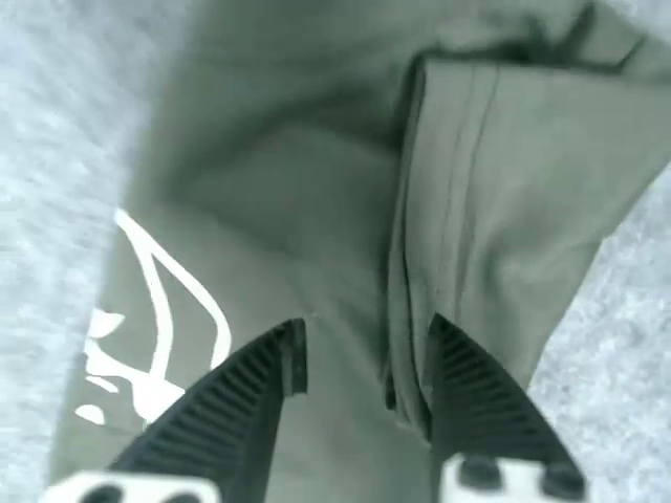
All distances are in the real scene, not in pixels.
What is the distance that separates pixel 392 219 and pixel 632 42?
0.282 feet

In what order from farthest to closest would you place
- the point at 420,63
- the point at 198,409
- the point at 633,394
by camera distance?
the point at 633,394
the point at 420,63
the point at 198,409

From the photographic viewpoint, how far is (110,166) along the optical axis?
0.495 feet

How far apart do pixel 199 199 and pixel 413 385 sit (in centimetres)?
9.8

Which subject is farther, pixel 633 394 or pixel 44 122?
pixel 633 394

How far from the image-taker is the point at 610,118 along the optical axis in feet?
0.438

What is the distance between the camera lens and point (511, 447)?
82mm

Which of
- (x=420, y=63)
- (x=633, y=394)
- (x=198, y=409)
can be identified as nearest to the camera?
(x=198, y=409)

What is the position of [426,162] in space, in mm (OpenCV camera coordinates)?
(28, -27, 143)

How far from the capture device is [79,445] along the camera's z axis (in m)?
0.186

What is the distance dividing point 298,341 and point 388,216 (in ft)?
0.177

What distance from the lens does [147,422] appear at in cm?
18.2

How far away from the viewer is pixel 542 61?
5.42 inches

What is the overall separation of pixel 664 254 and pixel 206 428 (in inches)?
5.95

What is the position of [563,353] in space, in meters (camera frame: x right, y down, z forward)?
(0.081, 0.036, 0.168)

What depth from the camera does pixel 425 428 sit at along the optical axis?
0.577 feet

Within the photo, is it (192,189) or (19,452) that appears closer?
(192,189)

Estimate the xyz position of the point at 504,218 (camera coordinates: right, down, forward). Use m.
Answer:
(0.052, -0.010, 0.145)

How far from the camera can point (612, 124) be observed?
0.439 feet

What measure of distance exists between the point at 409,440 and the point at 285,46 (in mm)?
146

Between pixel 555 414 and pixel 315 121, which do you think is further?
pixel 555 414

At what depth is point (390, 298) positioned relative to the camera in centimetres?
16.0

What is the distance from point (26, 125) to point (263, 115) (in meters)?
0.074
